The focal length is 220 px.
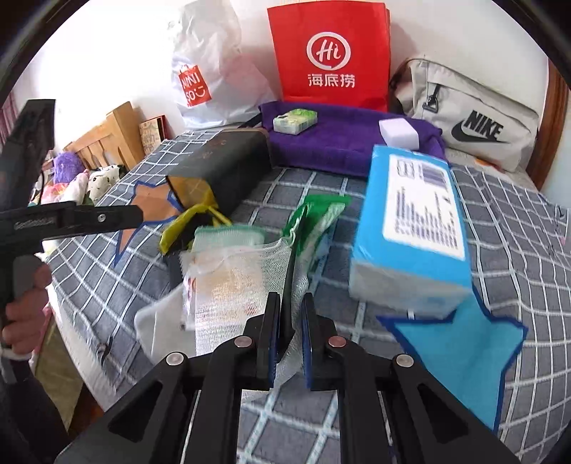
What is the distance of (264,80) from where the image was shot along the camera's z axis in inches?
15.35

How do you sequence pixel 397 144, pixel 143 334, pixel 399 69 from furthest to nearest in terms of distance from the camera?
1. pixel 399 69
2. pixel 397 144
3. pixel 143 334

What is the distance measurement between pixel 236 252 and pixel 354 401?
0.423ft

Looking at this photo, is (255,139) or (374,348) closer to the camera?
(374,348)

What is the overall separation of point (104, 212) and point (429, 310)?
0.826ft

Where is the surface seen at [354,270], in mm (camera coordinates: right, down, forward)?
(41, 18, 136)

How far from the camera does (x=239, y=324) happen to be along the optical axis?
0.127 meters

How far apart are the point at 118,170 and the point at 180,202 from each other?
1.058 meters

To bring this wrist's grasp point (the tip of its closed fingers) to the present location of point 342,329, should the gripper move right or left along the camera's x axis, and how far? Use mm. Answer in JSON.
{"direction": "right", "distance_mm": 38}

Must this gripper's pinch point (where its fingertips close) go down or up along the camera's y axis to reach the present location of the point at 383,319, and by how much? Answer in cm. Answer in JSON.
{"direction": "down", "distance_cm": 2.3}

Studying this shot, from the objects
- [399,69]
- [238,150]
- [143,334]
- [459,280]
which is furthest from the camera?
[399,69]

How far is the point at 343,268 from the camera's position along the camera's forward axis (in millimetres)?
187

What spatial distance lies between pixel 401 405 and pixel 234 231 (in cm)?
17.2

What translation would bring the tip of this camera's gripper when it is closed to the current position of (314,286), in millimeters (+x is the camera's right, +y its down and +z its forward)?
(19, -1, 49)

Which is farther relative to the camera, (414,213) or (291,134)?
(291,134)

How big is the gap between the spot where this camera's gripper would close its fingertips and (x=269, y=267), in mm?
29

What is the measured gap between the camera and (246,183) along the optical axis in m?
0.255

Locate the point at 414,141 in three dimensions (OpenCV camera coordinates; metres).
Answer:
(0.190, -0.154, 0.270)

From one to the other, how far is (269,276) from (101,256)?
0.905 feet

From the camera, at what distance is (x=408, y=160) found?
0.607 ft

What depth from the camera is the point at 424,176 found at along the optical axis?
16.8 cm

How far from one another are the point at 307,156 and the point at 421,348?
247 millimetres

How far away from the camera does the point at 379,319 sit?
152mm

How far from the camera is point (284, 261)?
144 millimetres

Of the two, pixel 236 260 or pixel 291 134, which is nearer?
pixel 236 260

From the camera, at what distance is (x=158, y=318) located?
5.20 inches

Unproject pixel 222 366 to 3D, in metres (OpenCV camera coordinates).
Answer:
(-0.022, 0.040, 0.061)
